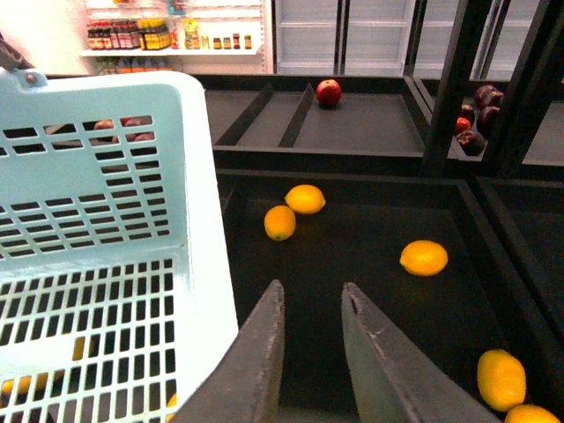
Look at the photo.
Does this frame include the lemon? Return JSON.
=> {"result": true}
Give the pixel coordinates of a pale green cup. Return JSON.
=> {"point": null}
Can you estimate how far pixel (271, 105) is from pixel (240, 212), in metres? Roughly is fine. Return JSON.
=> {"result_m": 0.73}
